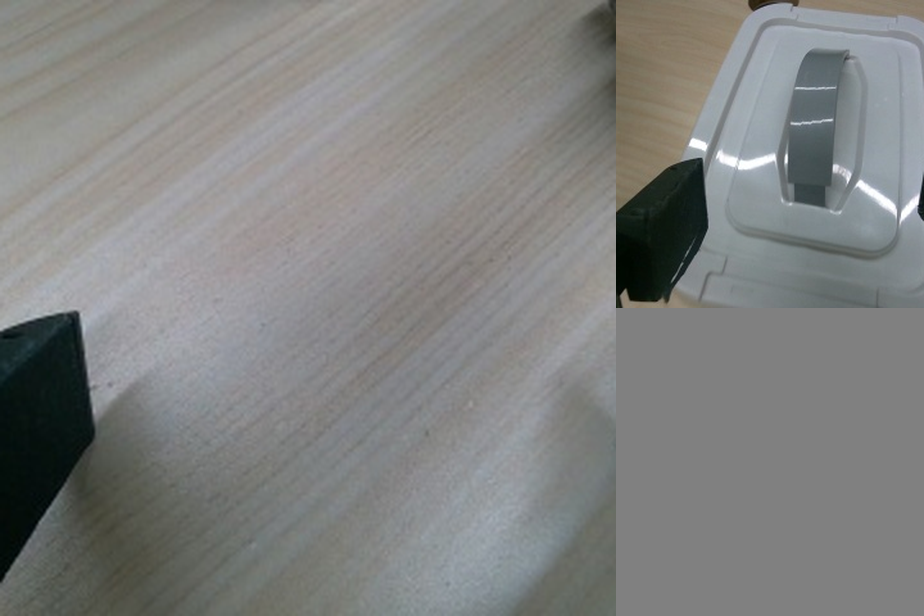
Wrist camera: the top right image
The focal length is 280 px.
### Before I pick it up, is the grey handle @ [815, 131] wider than 1cm? Yes or no?
Yes.

### How long do you think the grey handle @ [815, 131] is in cm? Leave out the unit.
9.3

### How much distance separates the camera from the lid @ [825, 154] in cm? Leave out the unit.
14.5

